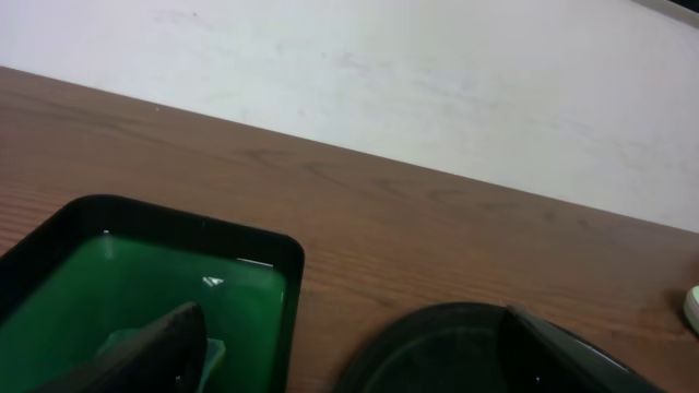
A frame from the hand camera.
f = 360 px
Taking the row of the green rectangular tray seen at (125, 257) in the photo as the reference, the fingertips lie below it.
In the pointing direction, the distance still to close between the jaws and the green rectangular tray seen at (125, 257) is 17cm.
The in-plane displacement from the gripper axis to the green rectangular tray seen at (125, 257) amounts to 19cm to the left and 10cm down.
